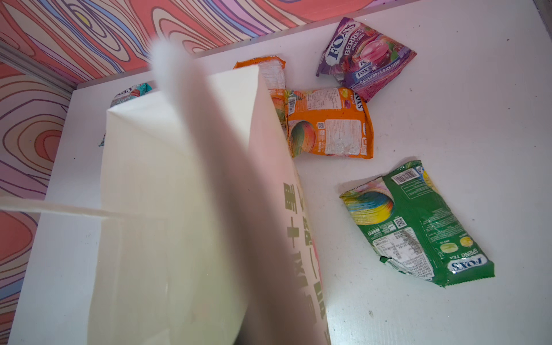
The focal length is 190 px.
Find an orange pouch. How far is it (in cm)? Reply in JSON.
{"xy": [330, 128], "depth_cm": 32.9}
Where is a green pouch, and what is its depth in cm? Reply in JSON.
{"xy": [412, 230], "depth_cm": 26.4}
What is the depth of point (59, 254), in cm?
47.1
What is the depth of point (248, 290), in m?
0.113
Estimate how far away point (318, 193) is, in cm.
34.5
